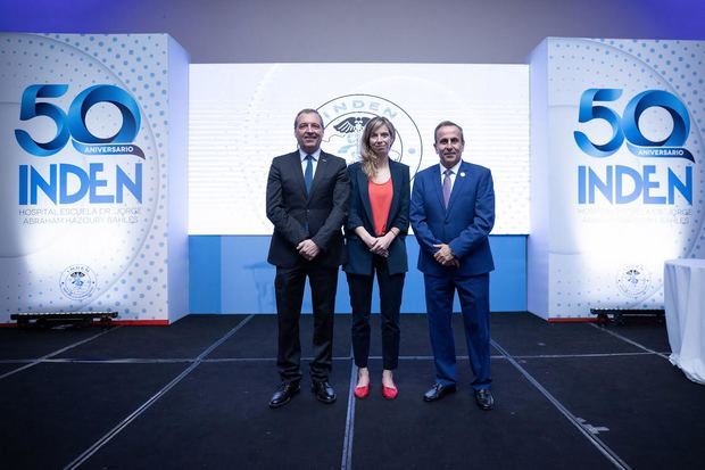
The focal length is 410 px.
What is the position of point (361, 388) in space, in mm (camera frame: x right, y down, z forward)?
(51, 923, 2443)

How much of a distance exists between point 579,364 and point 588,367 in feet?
0.21

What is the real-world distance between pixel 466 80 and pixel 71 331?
4.94m

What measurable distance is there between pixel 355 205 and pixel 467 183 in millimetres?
666

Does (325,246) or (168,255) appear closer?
(325,246)

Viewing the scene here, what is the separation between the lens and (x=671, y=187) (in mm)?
4352

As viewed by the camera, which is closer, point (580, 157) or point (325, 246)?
point (325, 246)

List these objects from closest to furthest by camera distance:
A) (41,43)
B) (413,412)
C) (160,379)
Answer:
(413,412) < (160,379) < (41,43)

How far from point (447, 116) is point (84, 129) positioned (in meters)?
3.90

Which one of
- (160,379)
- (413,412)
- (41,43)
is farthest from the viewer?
(41,43)

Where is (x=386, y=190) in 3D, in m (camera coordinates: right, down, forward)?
(0.20, -0.26, 2.42)

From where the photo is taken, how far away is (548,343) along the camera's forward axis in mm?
3545

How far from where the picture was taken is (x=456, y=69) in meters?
4.62

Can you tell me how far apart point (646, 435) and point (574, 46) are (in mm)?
3919

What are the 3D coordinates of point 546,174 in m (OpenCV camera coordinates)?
(2.07, -0.64, 4.34)

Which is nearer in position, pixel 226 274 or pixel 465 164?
pixel 465 164

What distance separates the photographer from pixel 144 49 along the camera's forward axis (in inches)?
167

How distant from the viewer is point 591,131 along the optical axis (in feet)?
14.2

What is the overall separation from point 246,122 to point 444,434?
3852 mm

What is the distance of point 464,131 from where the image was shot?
180 inches

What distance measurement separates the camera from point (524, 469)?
1683 millimetres

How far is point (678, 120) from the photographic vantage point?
171 inches

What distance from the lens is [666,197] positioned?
4359 mm
